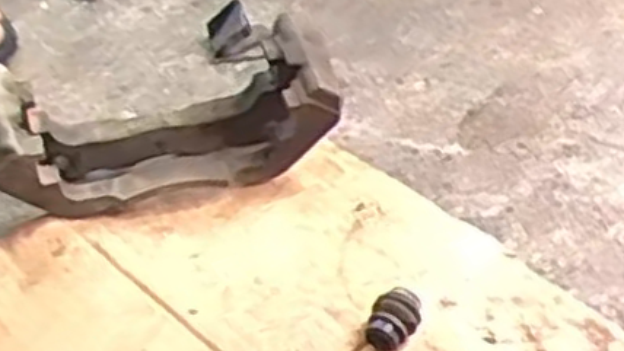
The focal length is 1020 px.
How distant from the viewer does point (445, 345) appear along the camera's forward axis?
0.479 metres

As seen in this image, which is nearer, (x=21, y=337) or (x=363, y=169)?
(x=21, y=337)

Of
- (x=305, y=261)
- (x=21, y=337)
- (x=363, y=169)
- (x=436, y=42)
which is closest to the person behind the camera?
(x=21, y=337)

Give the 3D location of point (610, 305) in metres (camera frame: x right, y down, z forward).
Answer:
(0.151, 0.066, 0.522)

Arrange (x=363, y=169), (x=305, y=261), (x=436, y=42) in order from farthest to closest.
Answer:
(x=436, y=42)
(x=363, y=169)
(x=305, y=261)

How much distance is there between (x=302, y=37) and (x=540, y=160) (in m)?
0.167

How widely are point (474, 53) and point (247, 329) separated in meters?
0.314

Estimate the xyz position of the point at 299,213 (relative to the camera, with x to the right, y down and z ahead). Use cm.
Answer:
(-0.7, 2.1, 56.0)

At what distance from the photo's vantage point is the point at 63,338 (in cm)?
47.4

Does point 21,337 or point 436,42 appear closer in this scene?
point 21,337

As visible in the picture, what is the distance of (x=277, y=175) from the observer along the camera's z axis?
1.879 feet

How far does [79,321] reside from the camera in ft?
1.580

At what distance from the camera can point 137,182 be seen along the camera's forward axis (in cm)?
54.2

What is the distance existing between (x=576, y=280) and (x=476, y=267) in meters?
0.058

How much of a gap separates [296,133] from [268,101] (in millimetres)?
45

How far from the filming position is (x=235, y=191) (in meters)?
0.564

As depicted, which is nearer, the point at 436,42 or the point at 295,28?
the point at 295,28

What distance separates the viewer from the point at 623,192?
59.6cm

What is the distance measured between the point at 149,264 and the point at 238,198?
0.230 feet

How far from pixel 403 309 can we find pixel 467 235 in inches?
3.77

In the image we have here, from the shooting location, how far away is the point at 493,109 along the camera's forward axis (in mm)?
659

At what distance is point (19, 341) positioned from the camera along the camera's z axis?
0.473m

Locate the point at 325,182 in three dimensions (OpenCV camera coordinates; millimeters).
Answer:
(8, 4, 580)
